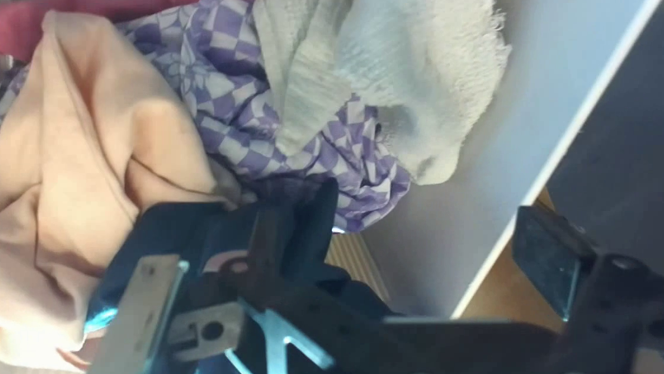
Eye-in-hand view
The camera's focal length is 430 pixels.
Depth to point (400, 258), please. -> 0.338 m
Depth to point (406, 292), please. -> 0.329 m
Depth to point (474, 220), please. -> 0.262 m
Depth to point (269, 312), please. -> 0.095 m
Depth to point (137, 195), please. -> 0.206 m
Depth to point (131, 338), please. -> 0.088 m
